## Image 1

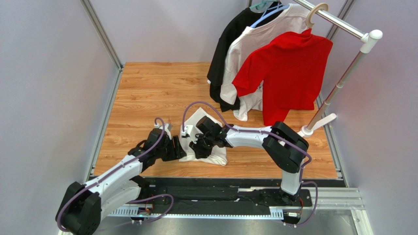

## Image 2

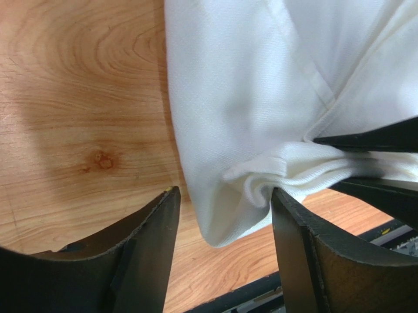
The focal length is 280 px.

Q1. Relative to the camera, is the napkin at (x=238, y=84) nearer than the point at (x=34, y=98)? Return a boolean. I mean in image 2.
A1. false

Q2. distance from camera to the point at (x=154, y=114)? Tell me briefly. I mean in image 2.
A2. Somewhere near 5.6 inches.

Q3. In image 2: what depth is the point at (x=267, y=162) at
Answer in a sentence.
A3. The point at (x=267, y=162) sits about 5.9 inches away.

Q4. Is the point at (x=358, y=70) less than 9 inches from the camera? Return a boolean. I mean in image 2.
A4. true

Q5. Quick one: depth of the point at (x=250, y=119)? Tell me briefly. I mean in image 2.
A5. About 6.3 inches.

